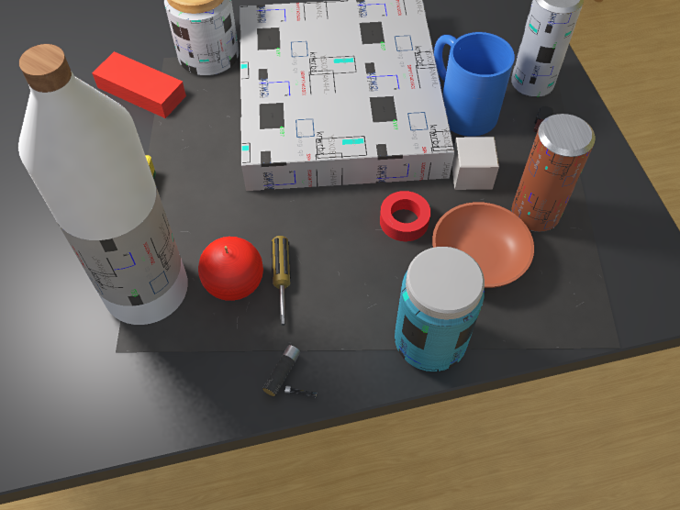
For this image, is the camera closer to the surface at x=448, y=278 or not, when compared with the bowl near x=488, y=239? Yep
quick q: the battery near x=281, y=371 under 0.3 m from the cam? Nope
How far off is the box near x=340, y=94 from the plug near x=541, y=116? Give it in meters. 0.240 m
If you stretched a string from the surface at x=293, y=205 straight to the surface at x=161, y=176, how long would it be? Give it in meters. 0.157 m
0.4 m: is the plug near x=541, y=116 farther than that from the camera? Yep
How far is the surface at x=246, y=278 located from the bowl near x=488, y=239? Give it in meters. 0.264 m
If I'm looking through this camera, how far away is the surface at x=308, y=98? Give it in meters. 0.833 m
